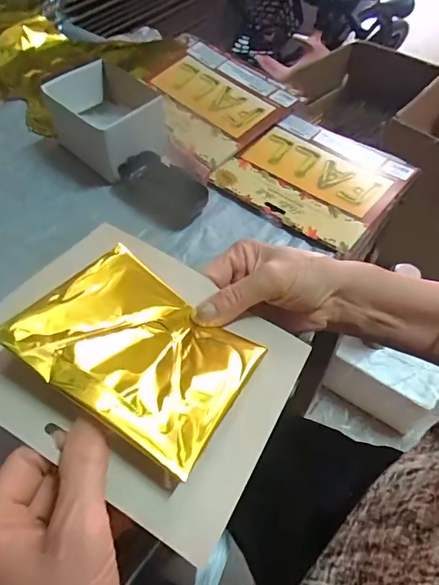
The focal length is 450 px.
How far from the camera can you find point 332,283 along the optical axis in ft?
1.110

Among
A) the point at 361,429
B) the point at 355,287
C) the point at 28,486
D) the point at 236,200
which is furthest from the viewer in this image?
the point at 361,429

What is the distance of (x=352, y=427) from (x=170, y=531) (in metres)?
0.927

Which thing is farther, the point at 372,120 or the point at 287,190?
the point at 372,120

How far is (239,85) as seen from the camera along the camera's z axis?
590 millimetres

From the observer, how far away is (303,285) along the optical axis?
330mm

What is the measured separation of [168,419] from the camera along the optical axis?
0.252m

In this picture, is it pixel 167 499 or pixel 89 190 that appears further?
pixel 89 190

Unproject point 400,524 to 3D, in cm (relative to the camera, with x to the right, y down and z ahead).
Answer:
(11.6, 14.8, 29.2)

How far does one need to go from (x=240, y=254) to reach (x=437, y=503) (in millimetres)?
212

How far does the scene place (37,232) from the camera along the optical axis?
49.5 cm

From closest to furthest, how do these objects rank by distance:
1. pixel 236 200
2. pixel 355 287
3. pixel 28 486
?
1. pixel 28 486
2. pixel 355 287
3. pixel 236 200

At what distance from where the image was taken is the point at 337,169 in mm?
524

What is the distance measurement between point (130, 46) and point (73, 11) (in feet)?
2.108

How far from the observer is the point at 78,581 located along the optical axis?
0.639 feet

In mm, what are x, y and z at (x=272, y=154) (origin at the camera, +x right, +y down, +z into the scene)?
(65, -170, 543)

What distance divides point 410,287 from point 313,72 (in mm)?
1185

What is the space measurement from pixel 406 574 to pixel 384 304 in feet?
0.592

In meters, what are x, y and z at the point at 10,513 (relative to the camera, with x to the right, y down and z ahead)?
(-0.101, 0.106, 0.224)

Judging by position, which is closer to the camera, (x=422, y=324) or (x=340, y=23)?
(x=422, y=324)

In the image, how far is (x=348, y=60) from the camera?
132.2 cm

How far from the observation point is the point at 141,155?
0.517 m

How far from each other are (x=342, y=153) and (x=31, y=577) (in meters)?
0.507
